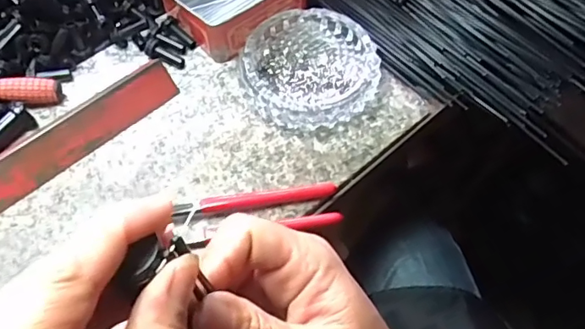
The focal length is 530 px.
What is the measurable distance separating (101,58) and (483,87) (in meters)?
0.37

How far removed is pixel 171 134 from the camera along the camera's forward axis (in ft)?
1.53

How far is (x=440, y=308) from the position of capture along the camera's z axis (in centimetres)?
52.6

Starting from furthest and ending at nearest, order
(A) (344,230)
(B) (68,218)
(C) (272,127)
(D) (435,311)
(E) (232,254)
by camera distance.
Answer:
(A) (344,230)
(D) (435,311)
(C) (272,127)
(B) (68,218)
(E) (232,254)

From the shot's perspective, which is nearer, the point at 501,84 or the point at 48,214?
the point at 48,214

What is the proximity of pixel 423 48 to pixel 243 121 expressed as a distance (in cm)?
18.6

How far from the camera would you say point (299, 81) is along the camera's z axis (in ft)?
1.59

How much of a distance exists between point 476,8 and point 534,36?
0.06 metres

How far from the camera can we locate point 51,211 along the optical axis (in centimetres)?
43.2

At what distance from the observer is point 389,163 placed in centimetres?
111.6

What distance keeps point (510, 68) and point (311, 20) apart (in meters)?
0.19

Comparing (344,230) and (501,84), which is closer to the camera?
(501,84)

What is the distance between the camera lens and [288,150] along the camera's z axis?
18.10 inches

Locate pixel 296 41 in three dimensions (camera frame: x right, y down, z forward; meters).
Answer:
(0.004, -0.120, 0.513)

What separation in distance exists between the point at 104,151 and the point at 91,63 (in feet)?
0.37

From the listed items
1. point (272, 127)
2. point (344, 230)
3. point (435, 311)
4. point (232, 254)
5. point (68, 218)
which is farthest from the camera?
point (344, 230)

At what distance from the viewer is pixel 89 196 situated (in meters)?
0.44

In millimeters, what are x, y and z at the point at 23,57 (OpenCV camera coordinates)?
(-253, -100, 491)

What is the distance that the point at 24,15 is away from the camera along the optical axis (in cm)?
49.0

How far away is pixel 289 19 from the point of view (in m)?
0.51

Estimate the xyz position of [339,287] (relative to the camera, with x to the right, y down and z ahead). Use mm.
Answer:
(19, 51, 222)

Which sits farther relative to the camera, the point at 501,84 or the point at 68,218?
the point at 501,84

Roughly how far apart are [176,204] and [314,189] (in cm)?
11.3
